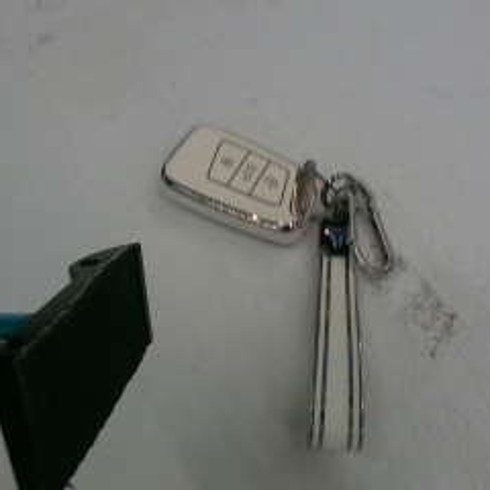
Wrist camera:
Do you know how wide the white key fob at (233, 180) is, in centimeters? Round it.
That'd be about 4 cm.
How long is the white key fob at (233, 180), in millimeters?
Roughly 64 mm.
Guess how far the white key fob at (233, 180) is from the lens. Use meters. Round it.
It's about 0.19 m away.
